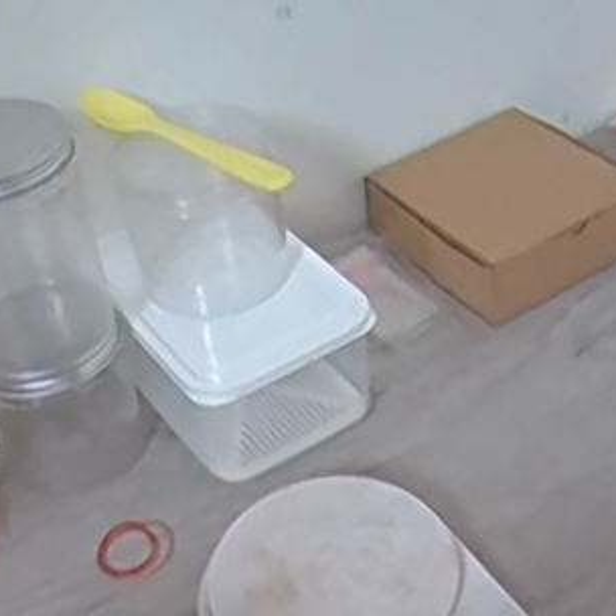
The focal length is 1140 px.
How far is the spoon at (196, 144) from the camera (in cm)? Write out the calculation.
Edge pixels: (79, 97), (292, 181)
Physical span parallel to the image plane: about 13.5 cm
Span in pixels = sqrt((292 - 79)^2 + (181 - 97)^2) = 229 px
Depth = focal length * physical span / span in pixels = 1140 * 13.5 / 229 = 67.2 cm
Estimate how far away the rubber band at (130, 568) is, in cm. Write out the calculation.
Edge pixels: (96, 549), (173, 549)
Physical span parallel to the image plane: about 4.7 cm
Span in pixels = 173 - 96 = 77 px
Depth = focal length * physical span / span in pixels = 1140 * 4.7 / 77 = 69.6 cm
